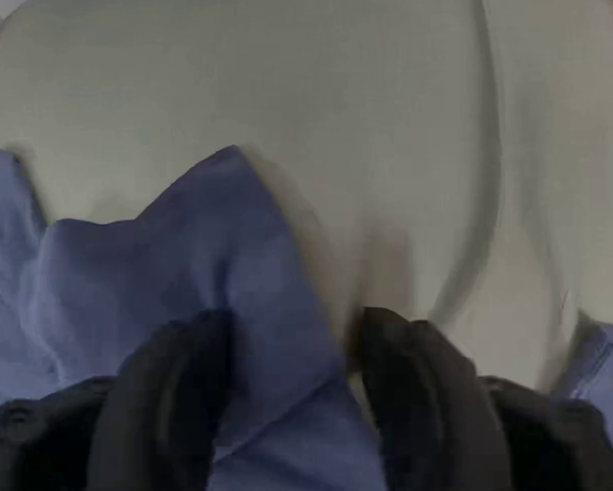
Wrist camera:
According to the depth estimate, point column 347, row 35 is 13.5 centimeters from the camera.
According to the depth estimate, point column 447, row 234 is 11.0 centimeters from the camera.
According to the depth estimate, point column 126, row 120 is 13.8 centimeters from the camera.
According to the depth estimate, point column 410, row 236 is 11.1 centimeters from the camera.
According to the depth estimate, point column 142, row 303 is 11.6 centimeters from the camera.
